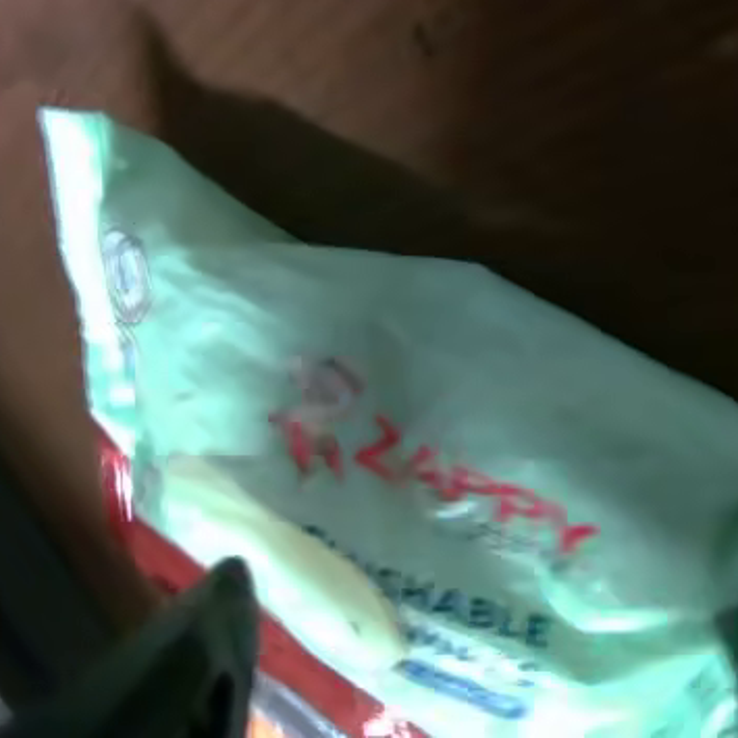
Could you estimate how far the packet at (562, 499) is from the camera? Use cm. Format: JSON

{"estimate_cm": 7.4}

What two moves in the plane perpendicular to the gripper's axis would put the TCP in line with the packet at (562, 499)? Use cm. Format: JSON Count right and down as positive.

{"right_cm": 1.1, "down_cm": -2.7}

